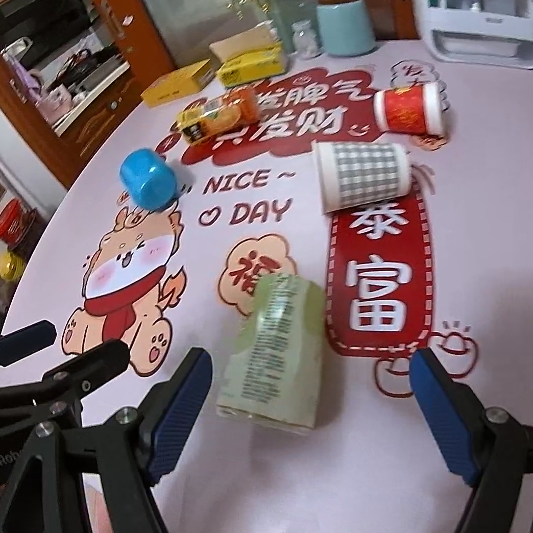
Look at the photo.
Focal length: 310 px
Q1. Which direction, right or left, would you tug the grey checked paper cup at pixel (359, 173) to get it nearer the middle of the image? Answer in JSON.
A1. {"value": "left"}

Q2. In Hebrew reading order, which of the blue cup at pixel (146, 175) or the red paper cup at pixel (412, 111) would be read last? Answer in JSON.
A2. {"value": "the blue cup"}

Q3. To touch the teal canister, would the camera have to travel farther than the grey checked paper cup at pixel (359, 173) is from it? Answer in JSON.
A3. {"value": "yes"}

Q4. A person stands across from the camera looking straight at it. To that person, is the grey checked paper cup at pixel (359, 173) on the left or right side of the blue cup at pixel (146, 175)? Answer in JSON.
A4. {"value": "left"}

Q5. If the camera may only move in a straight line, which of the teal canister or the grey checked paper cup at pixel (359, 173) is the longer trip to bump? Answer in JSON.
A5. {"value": "the teal canister"}

